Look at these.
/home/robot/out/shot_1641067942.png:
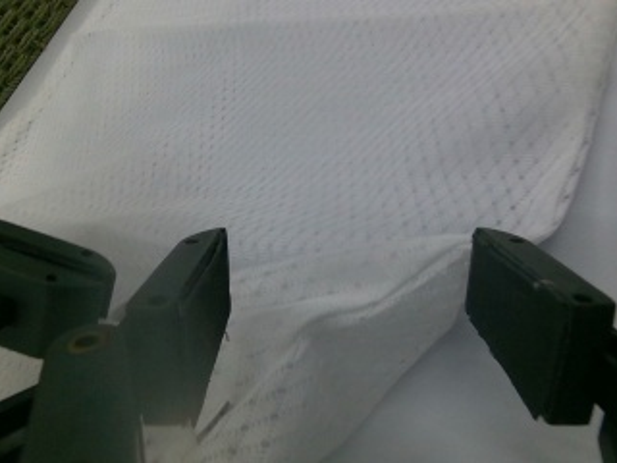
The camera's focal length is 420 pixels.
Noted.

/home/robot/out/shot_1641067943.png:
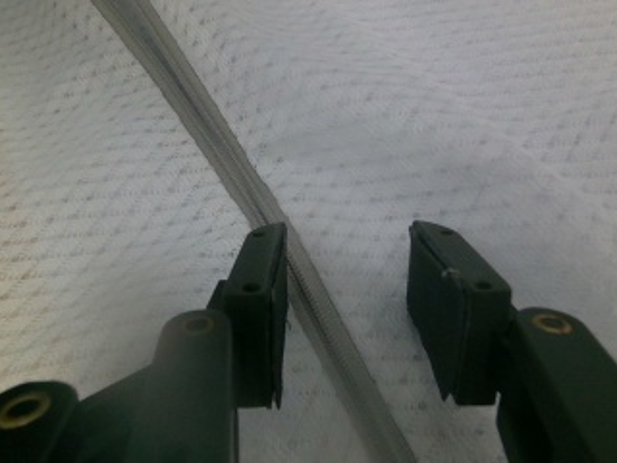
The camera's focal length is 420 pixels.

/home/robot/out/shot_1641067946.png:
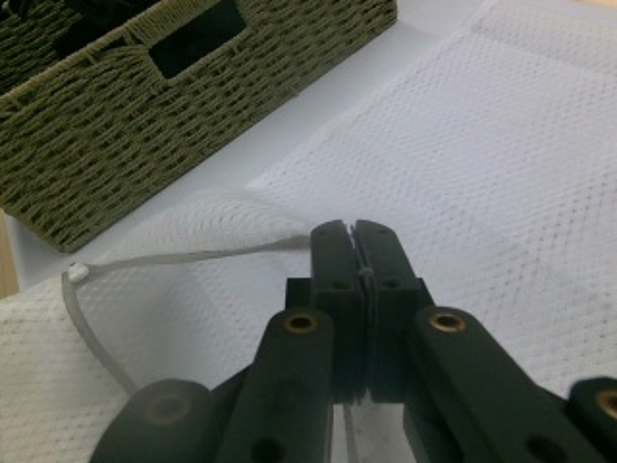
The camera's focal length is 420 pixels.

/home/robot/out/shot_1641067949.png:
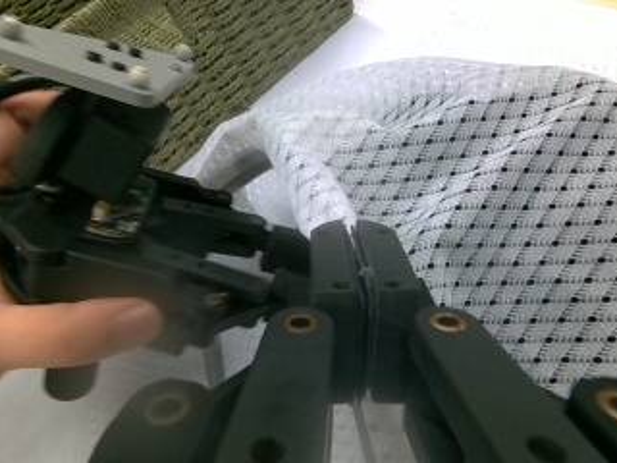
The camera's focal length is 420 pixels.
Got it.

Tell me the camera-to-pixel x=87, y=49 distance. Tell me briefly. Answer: It's about 12.9 cm away.
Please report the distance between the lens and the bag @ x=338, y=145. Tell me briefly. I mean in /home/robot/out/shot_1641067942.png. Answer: I'd estimate 19.3 cm.
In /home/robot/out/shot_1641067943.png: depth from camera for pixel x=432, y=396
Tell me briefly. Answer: Pixel x=432, y=396 sits about 10.2 cm away.
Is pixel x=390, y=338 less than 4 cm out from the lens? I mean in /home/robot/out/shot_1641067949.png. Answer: No
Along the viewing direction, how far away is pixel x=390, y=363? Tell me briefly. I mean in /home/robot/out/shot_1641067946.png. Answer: 8.2 cm, roughly.
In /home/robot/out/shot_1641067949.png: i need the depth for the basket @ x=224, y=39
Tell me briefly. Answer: 29.7 cm from the camera.
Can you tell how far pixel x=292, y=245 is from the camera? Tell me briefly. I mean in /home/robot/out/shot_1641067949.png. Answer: 19.5 cm.
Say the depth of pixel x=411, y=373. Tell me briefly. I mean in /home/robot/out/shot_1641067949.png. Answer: Close to 7.7 cm.
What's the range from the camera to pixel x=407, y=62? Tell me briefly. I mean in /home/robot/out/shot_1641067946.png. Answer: I'd say 36.1 cm.
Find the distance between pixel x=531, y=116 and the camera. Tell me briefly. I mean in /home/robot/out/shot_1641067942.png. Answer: 16.1 cm from the camera.
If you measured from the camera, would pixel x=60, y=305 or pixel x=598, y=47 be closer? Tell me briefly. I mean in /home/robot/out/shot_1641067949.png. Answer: It's pixel x=60, y=305.
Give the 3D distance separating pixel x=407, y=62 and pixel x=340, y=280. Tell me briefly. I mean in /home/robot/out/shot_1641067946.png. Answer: It comes to 32.6 cm.
